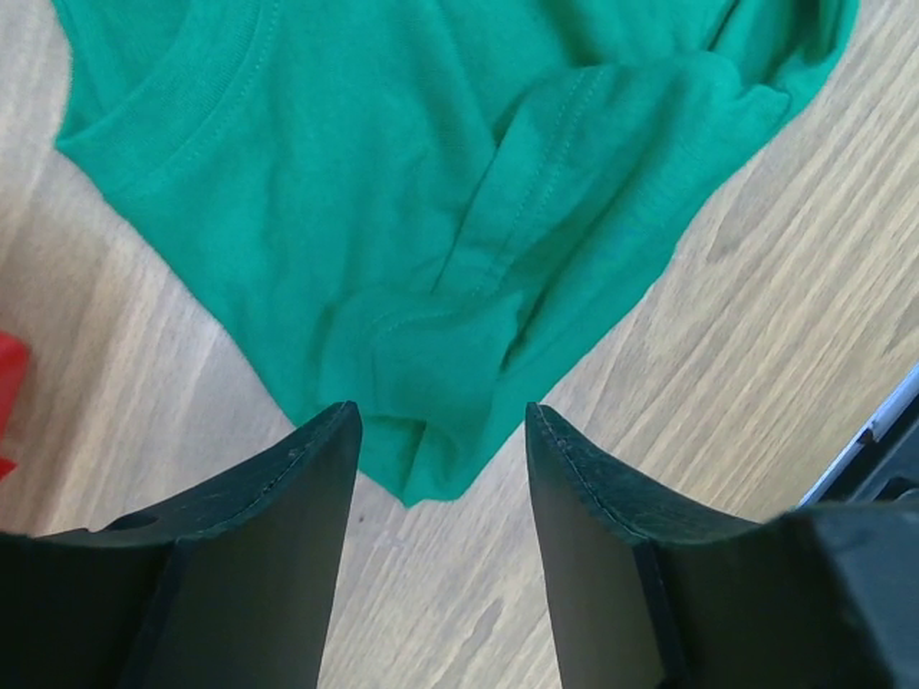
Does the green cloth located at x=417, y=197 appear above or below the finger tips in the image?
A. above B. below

A.

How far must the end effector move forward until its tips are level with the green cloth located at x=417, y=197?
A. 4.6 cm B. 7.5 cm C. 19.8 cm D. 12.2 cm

B.

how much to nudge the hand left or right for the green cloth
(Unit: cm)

Left 0.9 cm

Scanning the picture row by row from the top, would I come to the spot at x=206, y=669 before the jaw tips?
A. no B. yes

A.

